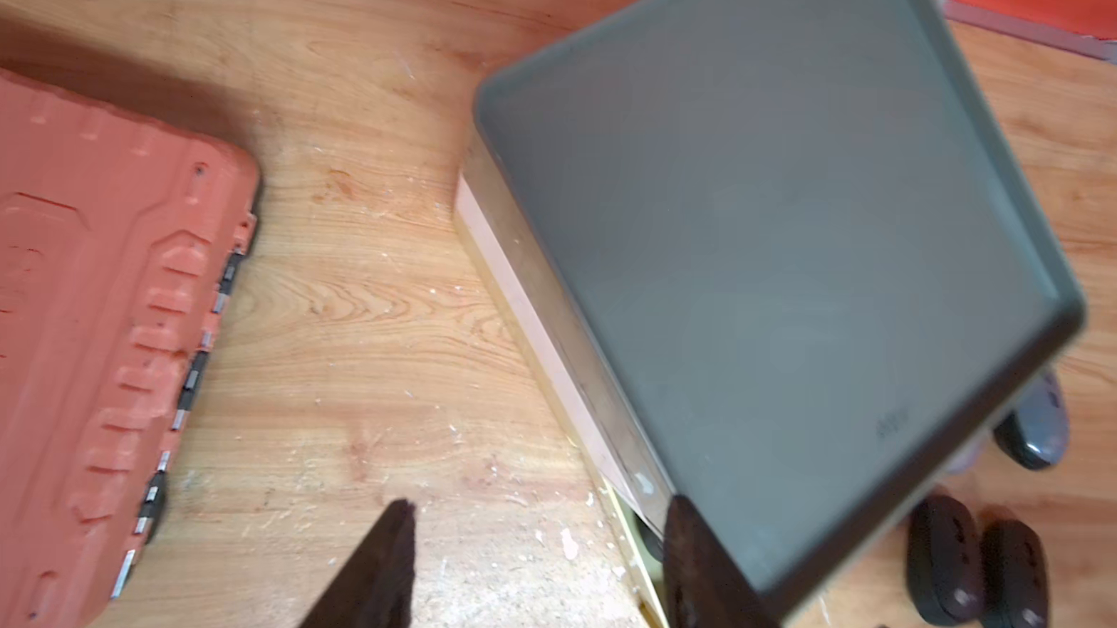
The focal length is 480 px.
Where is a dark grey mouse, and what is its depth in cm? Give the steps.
Position in the image: (1032, 432)
Edge pixels: (1016, 460), (1062, 396)
Span in the image = √((1062 − 1016)² + (460 − 396)²) = 79 px
Physical span ≈ 7.1 cm
Depth = focal length × physical span / span in the image = 480 × 7.1 / 79 = 43.1 cm
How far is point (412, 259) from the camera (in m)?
0.355
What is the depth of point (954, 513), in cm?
41.7
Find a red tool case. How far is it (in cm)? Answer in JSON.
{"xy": [54, 224], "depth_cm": 26.0}
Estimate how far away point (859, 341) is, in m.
0.183
